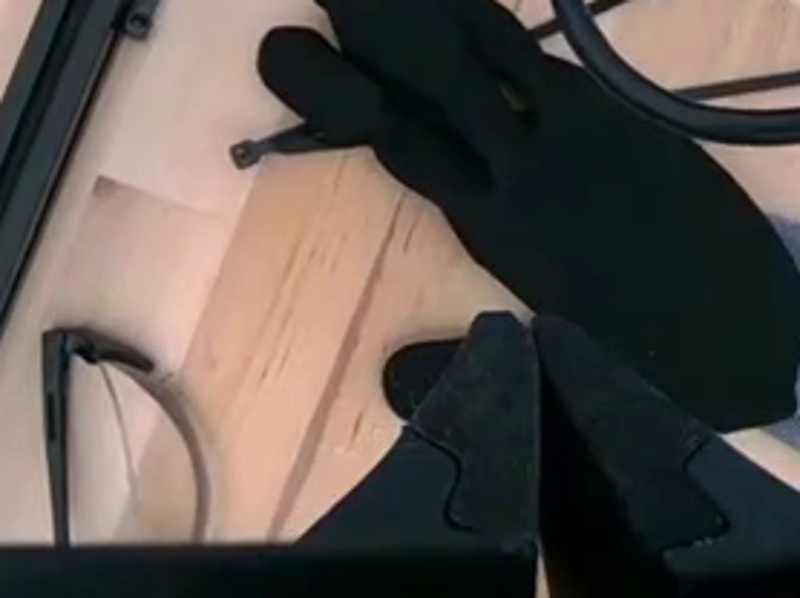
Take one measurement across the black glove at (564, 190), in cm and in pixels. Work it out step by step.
Physical size ≈ 18.4 cm
Edge pixels: (335, 28), (798, 356)
Size in the image = √((798 - 335)² + (356 - 28)²) = 567 px
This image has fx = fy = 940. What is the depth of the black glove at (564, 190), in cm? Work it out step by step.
Distance from the camera = focal length · physical size / size in the image = 940 · 18.4 / 567 = 30.5 cm
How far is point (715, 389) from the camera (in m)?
0.305
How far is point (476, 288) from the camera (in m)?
0.304
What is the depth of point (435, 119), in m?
0.289
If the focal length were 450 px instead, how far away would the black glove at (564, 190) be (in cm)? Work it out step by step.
Distance from the camera = focal length · physical size / size in the image = 450 · 18.4 / 567 = 14.6 cm
